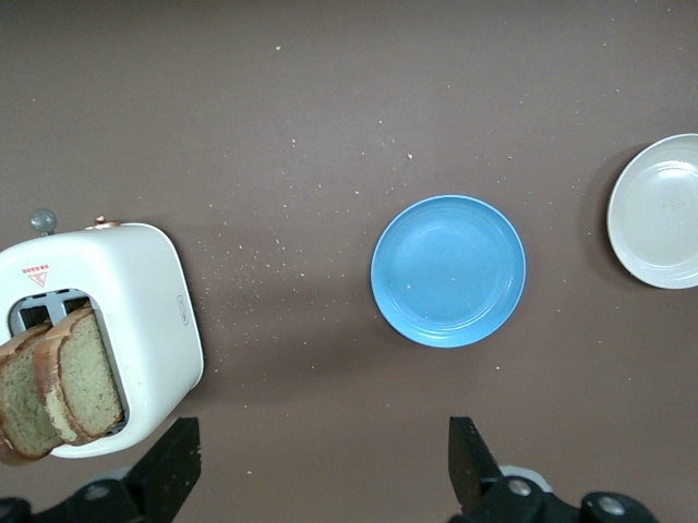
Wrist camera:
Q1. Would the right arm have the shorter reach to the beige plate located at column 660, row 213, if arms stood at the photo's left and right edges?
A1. Yes

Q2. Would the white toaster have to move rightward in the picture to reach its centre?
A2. Yes

